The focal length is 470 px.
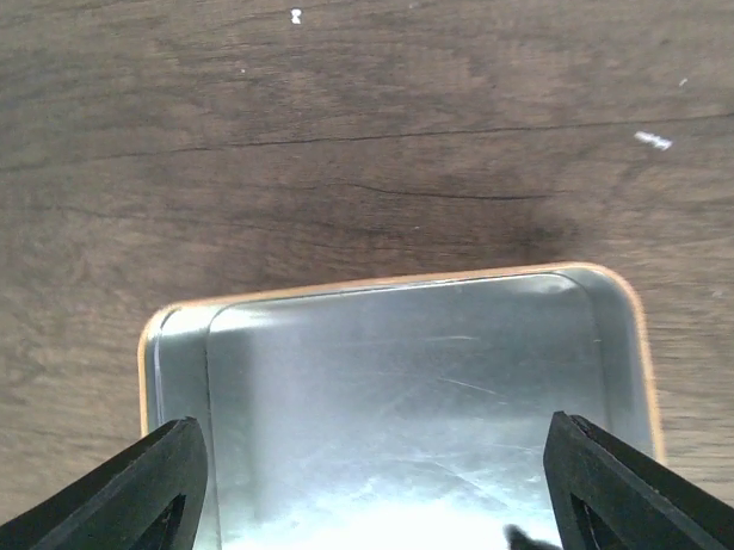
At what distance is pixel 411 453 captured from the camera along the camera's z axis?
21.2 cm

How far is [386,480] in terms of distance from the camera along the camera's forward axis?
213 millimetres

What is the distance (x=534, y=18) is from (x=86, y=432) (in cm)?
30.5

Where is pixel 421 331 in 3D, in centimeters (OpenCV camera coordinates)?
(2.5, 2.6, 21.5)

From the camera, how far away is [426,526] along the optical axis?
208mm

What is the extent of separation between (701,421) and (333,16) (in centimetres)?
25.4

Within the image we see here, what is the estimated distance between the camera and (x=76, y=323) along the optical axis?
0.25 meters

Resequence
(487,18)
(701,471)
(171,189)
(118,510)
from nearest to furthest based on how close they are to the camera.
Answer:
(118,510) < (701,471) < (487,18) < (171,189)

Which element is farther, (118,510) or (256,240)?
(256,240)

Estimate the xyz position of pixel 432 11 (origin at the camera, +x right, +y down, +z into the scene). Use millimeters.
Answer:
(32, -129, 227)

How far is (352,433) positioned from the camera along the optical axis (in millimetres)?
217

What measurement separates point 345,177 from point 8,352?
0.21 m

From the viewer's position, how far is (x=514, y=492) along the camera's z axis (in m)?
0.20

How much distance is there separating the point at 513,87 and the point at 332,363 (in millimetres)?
155

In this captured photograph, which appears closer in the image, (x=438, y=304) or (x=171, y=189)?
(x=438, y=304)

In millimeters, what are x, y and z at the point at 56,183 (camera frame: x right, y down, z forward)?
(-171, -51, 258)

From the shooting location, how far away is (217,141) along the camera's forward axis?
242mm

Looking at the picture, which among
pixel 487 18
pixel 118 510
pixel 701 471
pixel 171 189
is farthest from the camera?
pixel 171 189

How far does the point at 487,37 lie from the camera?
221 mm

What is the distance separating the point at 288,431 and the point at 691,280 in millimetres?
193

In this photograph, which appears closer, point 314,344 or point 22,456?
point 314,344

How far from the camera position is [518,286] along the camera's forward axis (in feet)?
0.68

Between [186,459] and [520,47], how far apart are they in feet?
0.72
